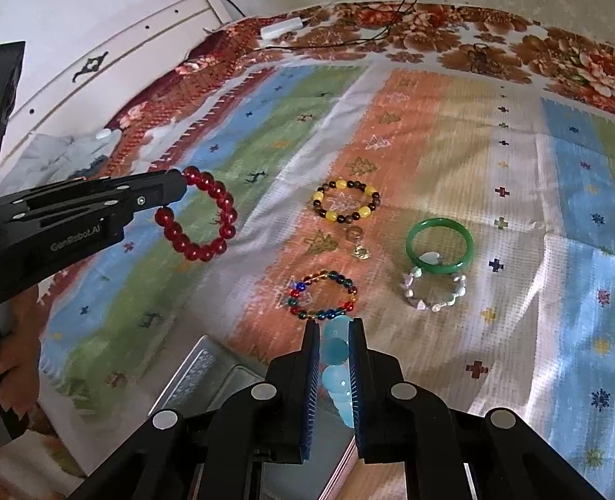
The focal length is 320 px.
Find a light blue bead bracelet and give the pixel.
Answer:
(338, 373)

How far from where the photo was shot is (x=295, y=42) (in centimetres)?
80.1

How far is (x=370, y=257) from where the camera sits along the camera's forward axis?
0.33 meters

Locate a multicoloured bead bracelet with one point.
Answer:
[323, 296]

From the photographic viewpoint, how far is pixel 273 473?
0.699 ft

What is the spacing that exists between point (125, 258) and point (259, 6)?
111.6cm

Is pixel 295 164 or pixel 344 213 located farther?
pixel 295 164

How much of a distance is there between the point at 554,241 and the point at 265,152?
16.66 inches

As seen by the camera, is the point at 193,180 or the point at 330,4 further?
the point at 330,4

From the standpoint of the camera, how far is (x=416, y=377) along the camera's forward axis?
0.804 feet

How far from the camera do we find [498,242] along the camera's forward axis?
299mm

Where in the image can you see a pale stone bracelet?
(436, 292)

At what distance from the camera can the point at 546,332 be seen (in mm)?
231

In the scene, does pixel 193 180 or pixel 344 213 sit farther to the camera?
pixel 344 213

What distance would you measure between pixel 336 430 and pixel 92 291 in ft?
1.24

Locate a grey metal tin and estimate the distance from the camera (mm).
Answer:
[231, 383], 268 mm

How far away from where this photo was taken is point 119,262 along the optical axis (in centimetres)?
40.5

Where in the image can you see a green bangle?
(439, 243)

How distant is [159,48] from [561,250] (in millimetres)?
1224

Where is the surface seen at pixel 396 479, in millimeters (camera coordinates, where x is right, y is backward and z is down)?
(63, -188, 173)

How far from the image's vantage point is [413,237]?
333 mm

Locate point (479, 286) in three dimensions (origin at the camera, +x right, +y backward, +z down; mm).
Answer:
(168, -279, 35)
